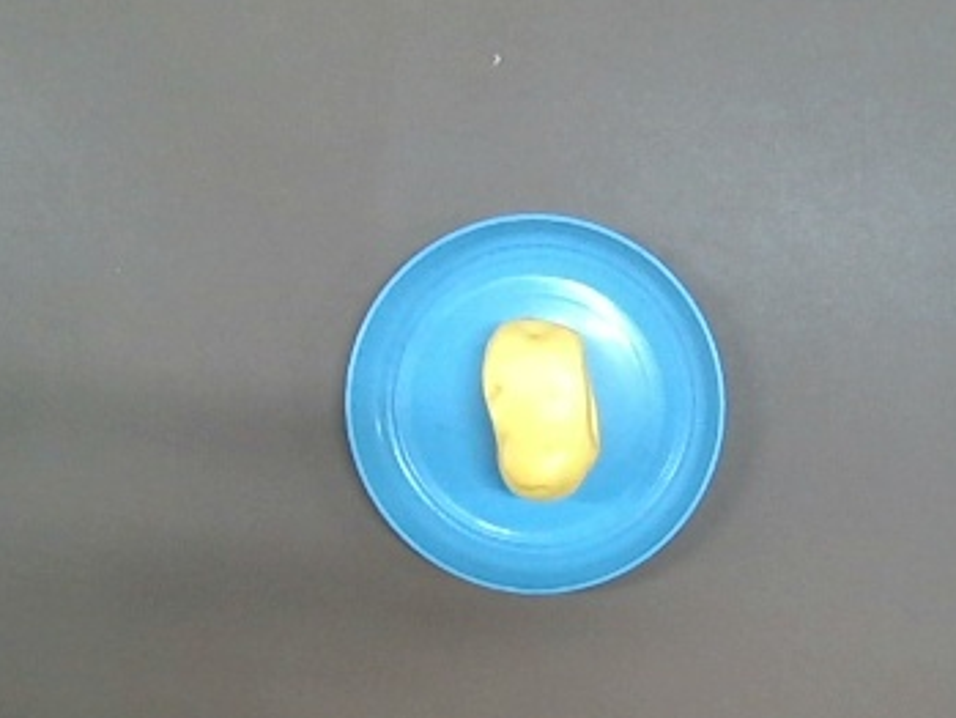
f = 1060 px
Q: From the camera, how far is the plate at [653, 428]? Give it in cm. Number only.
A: 55.8
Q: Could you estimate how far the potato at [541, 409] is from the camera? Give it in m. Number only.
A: 0.513
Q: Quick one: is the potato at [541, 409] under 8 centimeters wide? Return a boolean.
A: True
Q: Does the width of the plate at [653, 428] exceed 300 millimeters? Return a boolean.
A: False
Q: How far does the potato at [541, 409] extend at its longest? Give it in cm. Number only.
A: 8.9
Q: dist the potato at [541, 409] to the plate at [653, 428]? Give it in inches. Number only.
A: 2.9
